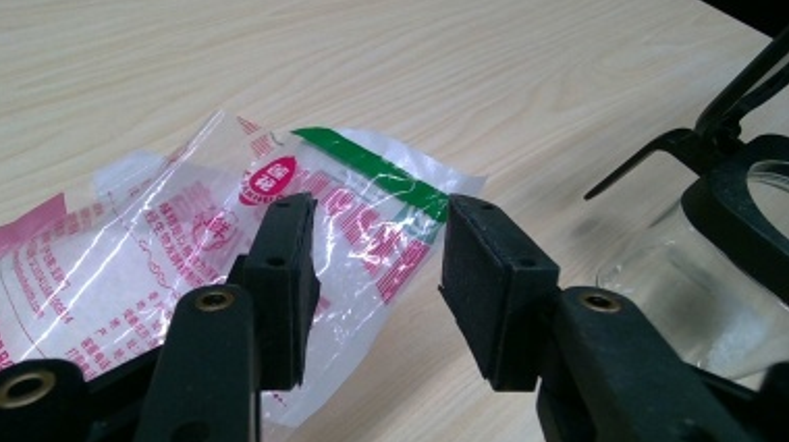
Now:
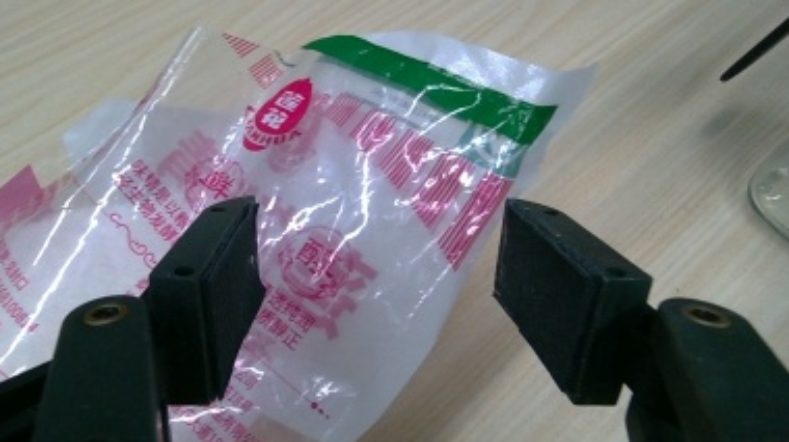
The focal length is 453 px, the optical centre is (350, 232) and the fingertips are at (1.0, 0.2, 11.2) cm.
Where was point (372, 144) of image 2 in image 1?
[336, 210]
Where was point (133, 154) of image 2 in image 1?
[159, 197]
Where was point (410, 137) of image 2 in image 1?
[363, 209]
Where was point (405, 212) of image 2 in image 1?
[355, 261]
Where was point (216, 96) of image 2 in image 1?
[224, 161]
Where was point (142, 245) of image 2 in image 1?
[157, 266]
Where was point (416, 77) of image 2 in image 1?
[372, 166]
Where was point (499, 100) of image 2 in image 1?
[427, 190]
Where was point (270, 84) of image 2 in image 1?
[264, 156]
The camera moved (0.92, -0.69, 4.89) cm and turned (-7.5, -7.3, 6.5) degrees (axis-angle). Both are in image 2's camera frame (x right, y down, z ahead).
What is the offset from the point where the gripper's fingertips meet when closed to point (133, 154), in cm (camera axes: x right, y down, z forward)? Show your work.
In image 1: (159, 197)
Lens distortion: small
Corrected for the turn = (159, 197) rotated by (7.5, 7.3, -6.5) degrees = (216, 158)
Disparity in x = 216 − 133 = 83 px
Pixels from centre = 216 − 350 = -134 px
Depth = (focal length × move right − pixels from centre × move ahead) ÷ disparity = (453 × 0.92 − (-134) × 4.89) ÷ 83 = (416.76 − (-655.26)) ÷ 83 = 1072.02 ÷ 83 = 12.9 cm
Right of the camera = (x − centre x) × depth ÷ focal length = (133 − 350) × 12.9 ÷ 453 = -6.2 cm
Down from the camera = (y − centre y) × depth ÷ focal length = (154 − 232) × 12.9 ÷ 453 = -2.2 cm
Offset = (right, down, depth) − fingertips = (-6.2, -2.2, 12.9) − (1.0, 0.2, 11.2) = (-7.2, -2.4, 1.7) cm
Between the fingers? no
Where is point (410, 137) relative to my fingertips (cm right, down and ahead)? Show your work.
In image 1: (363, 209)
Lens distortion: small
Corrected for the turn = (363, 209) rotated by (7.5, 7.3, -6.5) degrees = (416, 144)
Disparity in y = 144 − 137 = 7 px, too small to triangulate
Depth ≈ 12.6 cm
Right of the camera = (x − centre x) × depth ÷ focal length = (410 − 350) × 12.6 ÷ 453 = 1.7 cm
Down from the camera = (y − centre y) × depth ÷ focal length = (137 − 232) × 12.6 ÷ 453 = -2.6 cm
Offset = (right, down, depth) − fingertips = (1.7, -2.6, 12.6) − (1.0, 0.2, 11.2) = (0.7, -2.8, 1.4) cm
Between the fingers? no
